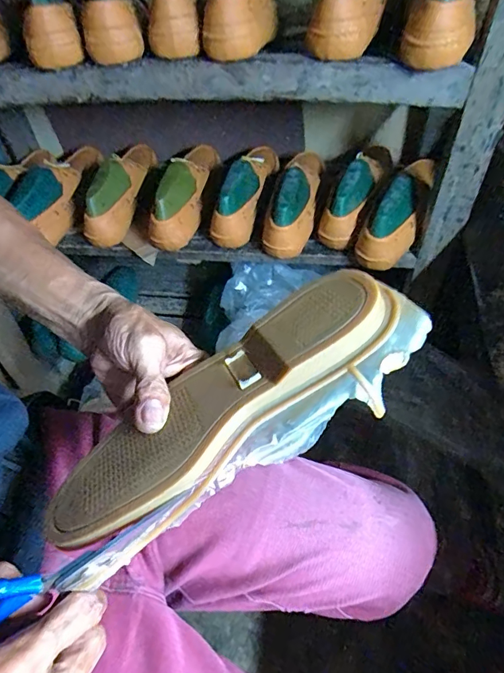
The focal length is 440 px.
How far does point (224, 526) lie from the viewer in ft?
1.198

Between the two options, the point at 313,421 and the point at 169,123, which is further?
the point at 169,123

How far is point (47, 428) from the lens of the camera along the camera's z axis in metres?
0.428

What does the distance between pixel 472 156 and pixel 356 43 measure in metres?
0.211

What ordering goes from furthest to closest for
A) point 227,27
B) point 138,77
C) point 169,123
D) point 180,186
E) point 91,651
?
point 169,123 > point 180,186 > point 138,77 > point 227,27 > point 91,651

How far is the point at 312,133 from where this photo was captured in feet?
3.337

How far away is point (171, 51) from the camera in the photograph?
0.583 metres

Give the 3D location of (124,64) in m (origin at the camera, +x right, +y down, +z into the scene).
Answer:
(-0.165, -0.348, 0.597)

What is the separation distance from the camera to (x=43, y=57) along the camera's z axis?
579 millimetres

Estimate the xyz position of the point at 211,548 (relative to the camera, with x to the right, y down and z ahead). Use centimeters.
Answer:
(-3.5, 18.4, 36.4)

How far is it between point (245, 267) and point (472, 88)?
0.434 meters

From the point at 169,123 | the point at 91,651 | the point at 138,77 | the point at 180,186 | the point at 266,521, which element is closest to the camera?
the point at 91,651

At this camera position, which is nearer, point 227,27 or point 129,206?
point 227,27

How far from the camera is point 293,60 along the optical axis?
0.576 metres

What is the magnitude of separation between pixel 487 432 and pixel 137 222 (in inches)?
29.34

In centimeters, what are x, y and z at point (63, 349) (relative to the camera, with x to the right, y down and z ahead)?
(-41.9, 3.3, 96.6)

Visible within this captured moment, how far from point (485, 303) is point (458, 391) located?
0.420 ft

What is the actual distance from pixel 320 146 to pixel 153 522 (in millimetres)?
966

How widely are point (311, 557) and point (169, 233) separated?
58.7cm

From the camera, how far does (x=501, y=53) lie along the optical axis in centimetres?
52.3

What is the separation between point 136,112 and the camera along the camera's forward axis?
1083 mm

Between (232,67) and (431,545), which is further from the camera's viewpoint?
(232,67)

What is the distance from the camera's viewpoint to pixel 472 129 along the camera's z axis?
59.2 cm
